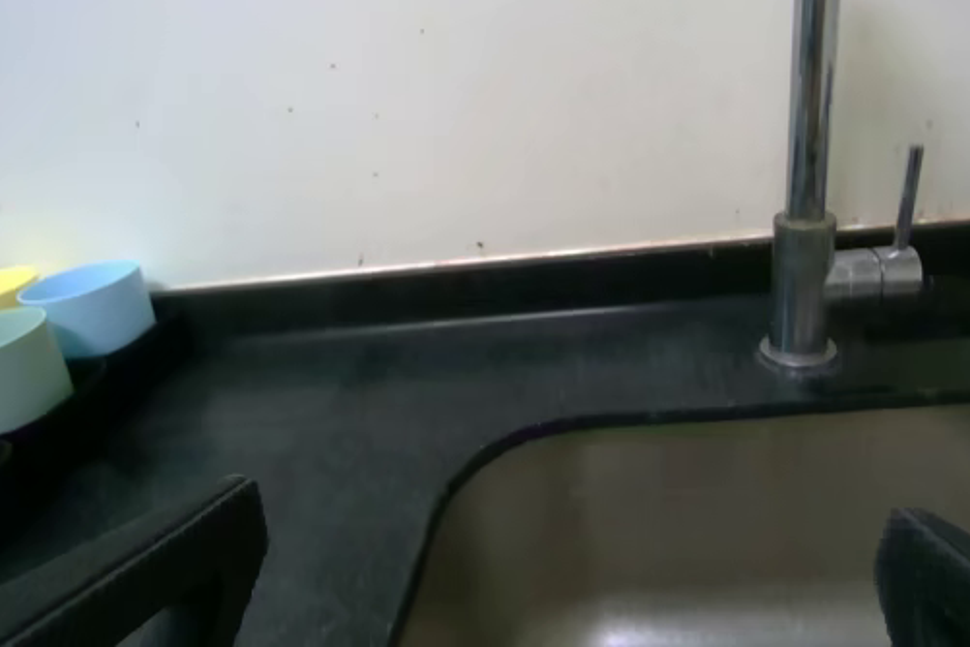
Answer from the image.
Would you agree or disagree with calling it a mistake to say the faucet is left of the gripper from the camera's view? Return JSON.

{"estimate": "agree"}

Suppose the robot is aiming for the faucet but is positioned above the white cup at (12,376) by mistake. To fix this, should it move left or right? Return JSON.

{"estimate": "right"}

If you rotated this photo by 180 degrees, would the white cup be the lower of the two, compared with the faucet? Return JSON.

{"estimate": "no"}

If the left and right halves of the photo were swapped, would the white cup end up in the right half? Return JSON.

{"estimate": "yes"}

